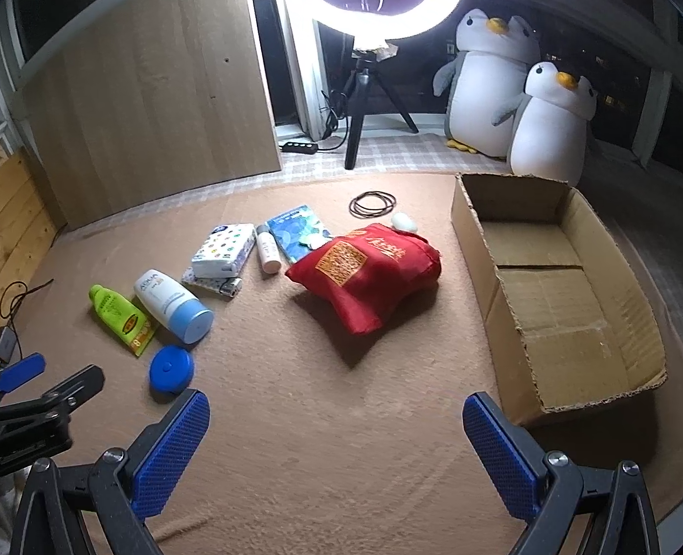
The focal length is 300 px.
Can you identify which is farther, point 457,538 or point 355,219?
point 355,219

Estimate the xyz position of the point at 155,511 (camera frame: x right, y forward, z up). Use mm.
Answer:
(-52, 53, -64)

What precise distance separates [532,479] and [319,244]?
0.30 meters

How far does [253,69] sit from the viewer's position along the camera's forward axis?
36.1cm

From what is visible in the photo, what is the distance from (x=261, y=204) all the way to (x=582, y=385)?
44.1 cm

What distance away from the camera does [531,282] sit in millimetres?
273

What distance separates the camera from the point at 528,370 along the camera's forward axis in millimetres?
161

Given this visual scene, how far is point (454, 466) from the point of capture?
181mm

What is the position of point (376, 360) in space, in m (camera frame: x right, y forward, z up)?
(0.030, 0.246, -0.069)

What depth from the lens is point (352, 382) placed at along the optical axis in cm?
23.5

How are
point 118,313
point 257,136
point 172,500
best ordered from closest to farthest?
point 172,500 < point 118,313 < point 257,136

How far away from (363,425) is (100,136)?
63.5 cm

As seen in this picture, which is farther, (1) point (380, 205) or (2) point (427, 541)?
(1) point (380, 205)

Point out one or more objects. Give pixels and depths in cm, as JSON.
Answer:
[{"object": "red bag", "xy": [365, 275], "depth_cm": 25.3}, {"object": "blue packet", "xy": [297, 231], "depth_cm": 35.3}, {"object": "lighter", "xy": [231, 287], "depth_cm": 30.6}, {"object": "open cardboard box", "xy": [554, 284], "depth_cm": 26.8}, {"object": "tripod", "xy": [358, 128], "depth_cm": 42.5}]

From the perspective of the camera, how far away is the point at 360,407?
22.1 cm

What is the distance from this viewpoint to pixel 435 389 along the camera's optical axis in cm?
22.3

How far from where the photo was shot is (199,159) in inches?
17.69

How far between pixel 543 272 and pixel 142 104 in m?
0.63
